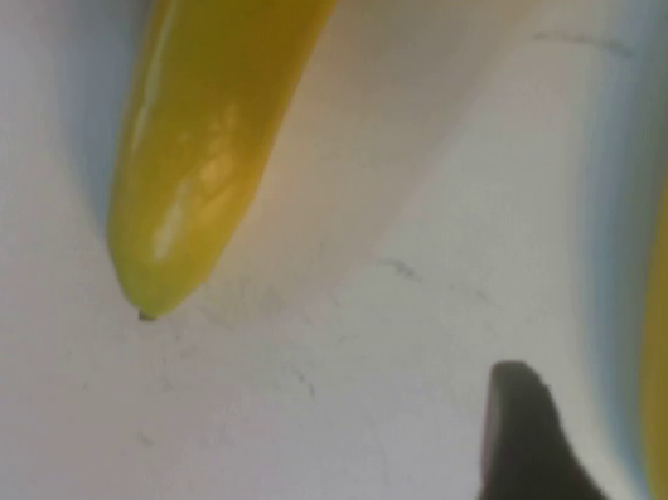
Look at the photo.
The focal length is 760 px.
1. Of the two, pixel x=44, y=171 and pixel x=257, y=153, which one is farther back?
pixel x=44, y=171
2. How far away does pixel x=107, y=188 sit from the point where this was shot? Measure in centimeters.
19.8 cm
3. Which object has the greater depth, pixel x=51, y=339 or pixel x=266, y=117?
pixel x=51, y=339
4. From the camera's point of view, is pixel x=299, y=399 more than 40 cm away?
no
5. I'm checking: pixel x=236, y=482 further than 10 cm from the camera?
yes
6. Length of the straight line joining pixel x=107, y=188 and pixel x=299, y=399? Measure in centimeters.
7.5 cm
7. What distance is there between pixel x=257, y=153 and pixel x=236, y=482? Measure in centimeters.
9.6 cm
